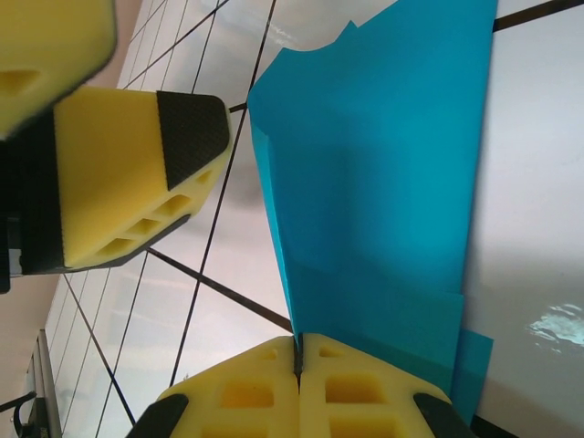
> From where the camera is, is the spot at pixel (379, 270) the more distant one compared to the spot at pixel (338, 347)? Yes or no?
Yes.
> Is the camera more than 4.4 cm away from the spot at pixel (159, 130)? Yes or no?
Yes.
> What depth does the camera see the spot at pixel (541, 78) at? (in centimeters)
8.5
